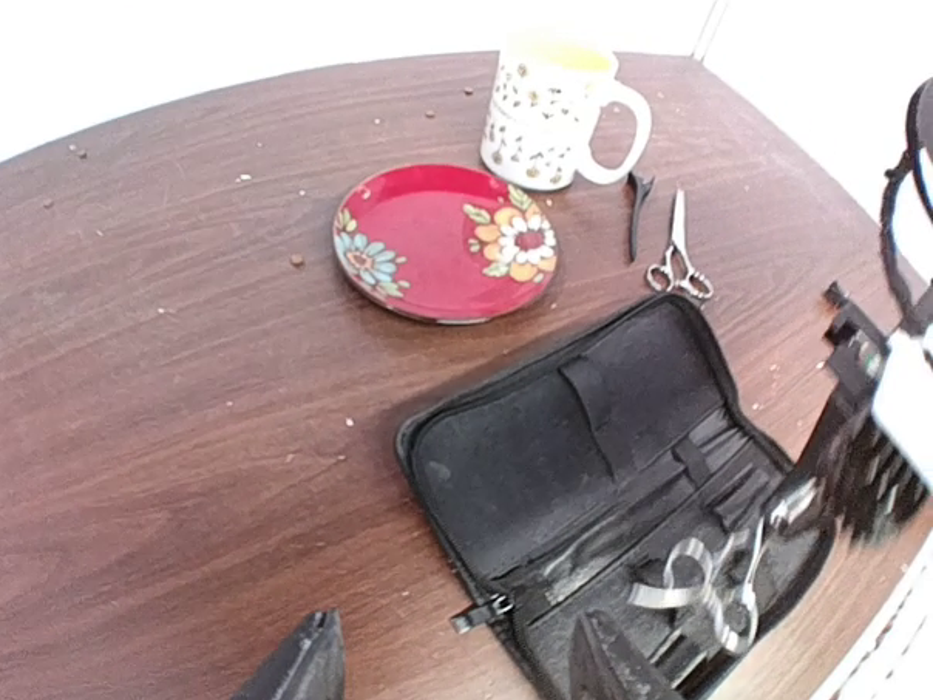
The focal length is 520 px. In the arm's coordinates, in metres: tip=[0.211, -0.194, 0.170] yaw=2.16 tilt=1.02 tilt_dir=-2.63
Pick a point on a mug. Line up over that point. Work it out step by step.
Mug: pixel (553, 84)
Spot straight below the gripper: (413, 660)
Error right in the picture ≈ 0.074 m
Error up in the picture ≈ 0.341 m
Picture right, in the arm's axes = (cos(yaw), sin(yaw)) = (cos(2.16), sin(2.16)) = (-0.556, 0.831)
Picture up, in the arm's axes = (-sin(yaw), cos(yaw)) = (-0.831, -0.556)
Move = error right × picture right + error up × picture up = 0.074 × (-0.556, 0.831) + 0.341 × (-0.831, -0.556) = (-0.325, -0.128) m
Target = tip + move = (0.211, -0.194) + (-0.325, -0.128) = (-0.114, -0.322) m
Distance to move = √((-0.325)² + (-0.128)²) = 0.349 m
Lined up to begin with (within 0.02 m)? 0.349 ≥ 0.02, so no
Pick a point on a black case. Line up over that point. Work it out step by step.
Black case: pixel (559, 476)
Spot straight below the gripper: (413, 660)
Error right in the picture ≈ 0.073 m
Error up in the picture ≈ 0.094 m
Picture right, in the arm's axes = (cos(yaw), sin(yaw)) = (cos(2.16), sin(2.16)) = (-0.556, 0.831)
Picture up, in the arm's axes = (-sin(yaw), cos(yaw)) = (-0.831, -0.556)
Move = error right × picture right + error up × picture up = 0.073 × (-0.556, 0.831) + 0.094 × (-0.831, -0.556) = (-0.119, 0.008) m
Target = tip + move = (0.211, -0.194) + (-0.119, 0.008) = (0.092, -0.186) m
Distance to move = √((-0.119)² + 0.008²) = 0.119 m
Lined up to begin with (within 0.02 m)? 0.119 ≥ 0.02, so no
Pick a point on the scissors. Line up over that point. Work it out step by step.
Scissors: pixel (660, 275)
Spot straight below the gripper: (413, 660)
Error right in the picture ≈ 0.183 m
Error up in the picture ≈ 0.271 m
Picture right, in the arm's axes = (cos(yaw), sin(yaw)) = (cos(2.16), sin(2.16)) = (-0.556, 0.831)
Picture up, in the arm's axes = (-sin(yaw), cos(yaw)) = (-0.831, -0.556)
Move = error right × picture right + error up × picture up = 0.183 × (-0.556, 0.831) + 0.271 × (-0.831, -0.556) = (-0.327, 0.001) m
Target = tip + move = (0.211, -0.194) + (-0.327, 0.001) = (-0.116, -0.193) m
Distance to move = √((-0.327)² + 0.001²) = 0.327 m
Lined up to begin with (within 0.02 m)? 0.327 ≥ 0.02, so no
